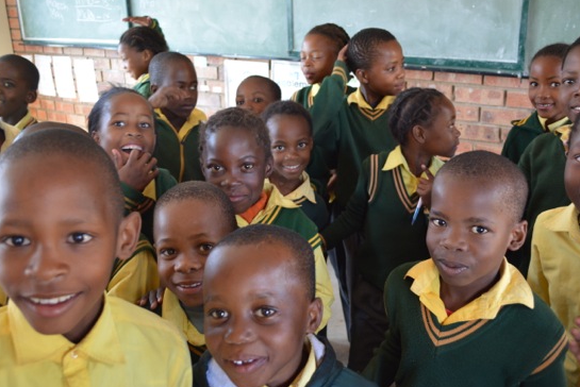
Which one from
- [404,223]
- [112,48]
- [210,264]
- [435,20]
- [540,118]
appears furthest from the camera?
[112,48]

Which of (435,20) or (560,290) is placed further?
(435,20)

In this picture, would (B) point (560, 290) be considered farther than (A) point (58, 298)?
Yes

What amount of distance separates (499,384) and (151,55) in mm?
2744

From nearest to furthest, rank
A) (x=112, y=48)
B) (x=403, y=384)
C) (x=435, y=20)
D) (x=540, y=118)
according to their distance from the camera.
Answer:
(x=403, y=384)
(x=540, y=118)
(x=435, y=20)
(x=112, y=48)

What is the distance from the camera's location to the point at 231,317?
1.09 meters

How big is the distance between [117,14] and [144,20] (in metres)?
1.27

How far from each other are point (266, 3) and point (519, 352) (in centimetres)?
343

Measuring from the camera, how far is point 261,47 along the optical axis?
4.27 meters

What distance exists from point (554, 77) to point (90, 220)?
2.07 meters

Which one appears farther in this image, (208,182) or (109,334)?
(208,182)

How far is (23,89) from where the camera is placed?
10.4 ft

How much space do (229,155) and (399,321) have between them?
717mm

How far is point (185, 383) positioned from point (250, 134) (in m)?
0.89

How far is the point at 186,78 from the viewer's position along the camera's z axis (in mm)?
2806

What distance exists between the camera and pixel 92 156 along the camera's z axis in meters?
0.99

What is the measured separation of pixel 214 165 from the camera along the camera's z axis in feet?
5.93

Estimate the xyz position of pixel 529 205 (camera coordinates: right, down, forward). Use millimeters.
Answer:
(804, 41, 1970)

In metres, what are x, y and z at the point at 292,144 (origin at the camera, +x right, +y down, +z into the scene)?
(0.01, -0.19, 2.25)

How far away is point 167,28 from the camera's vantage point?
15.5ft

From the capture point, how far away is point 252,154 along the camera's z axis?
180cm

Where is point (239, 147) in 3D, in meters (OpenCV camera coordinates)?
(-0.15, -0.14, 1.78)

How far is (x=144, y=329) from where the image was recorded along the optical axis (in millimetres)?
1096
